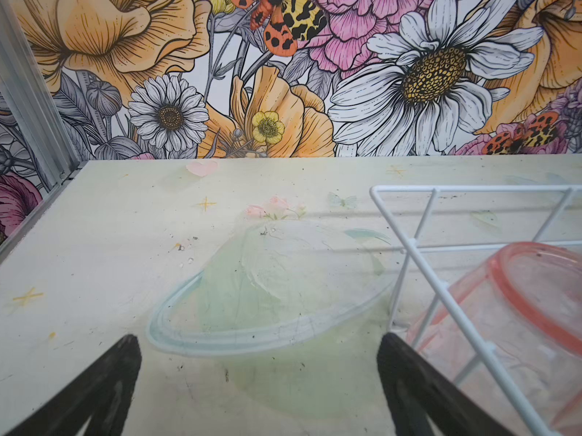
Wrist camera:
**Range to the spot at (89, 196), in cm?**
30.4cm

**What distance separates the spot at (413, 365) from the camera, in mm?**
86mm

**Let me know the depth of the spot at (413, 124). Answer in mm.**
491mm

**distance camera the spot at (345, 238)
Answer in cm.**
30.8cm

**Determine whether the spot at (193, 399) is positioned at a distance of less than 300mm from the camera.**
yes

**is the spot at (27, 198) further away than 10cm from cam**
yes

